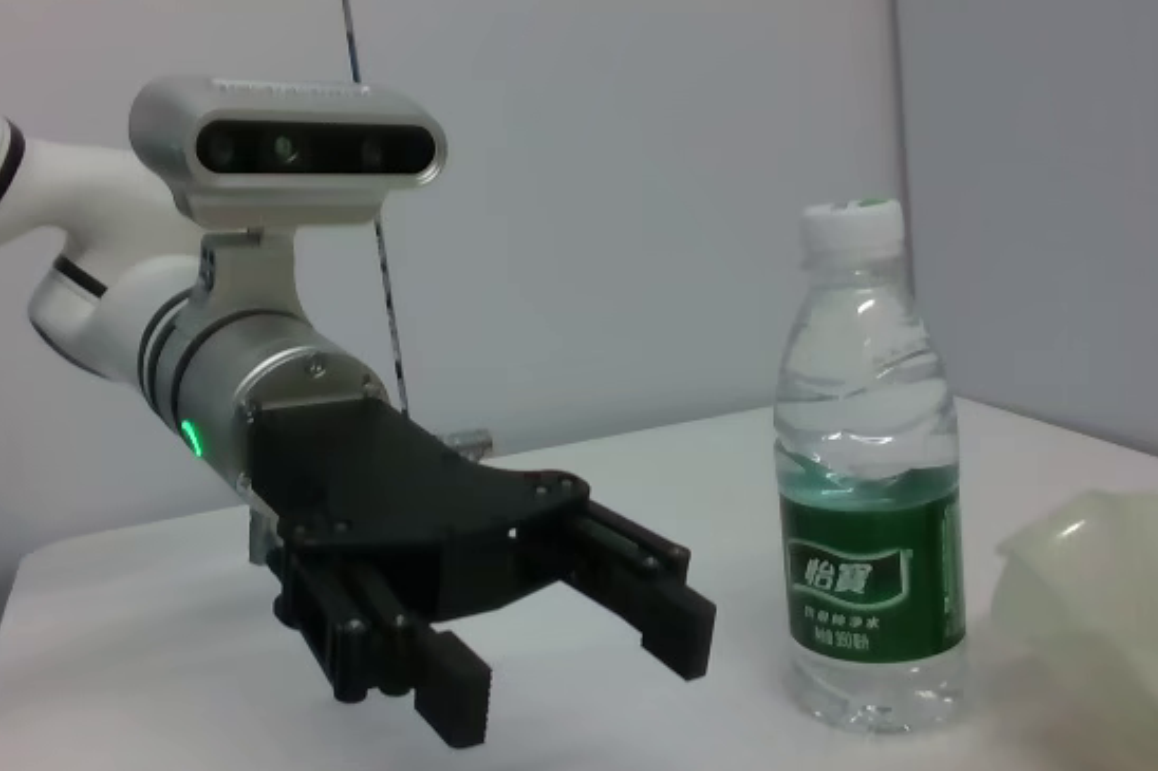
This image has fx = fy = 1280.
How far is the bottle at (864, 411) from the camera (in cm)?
42.5
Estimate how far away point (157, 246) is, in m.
0.469
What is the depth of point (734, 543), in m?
0.625
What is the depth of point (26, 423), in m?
0.762
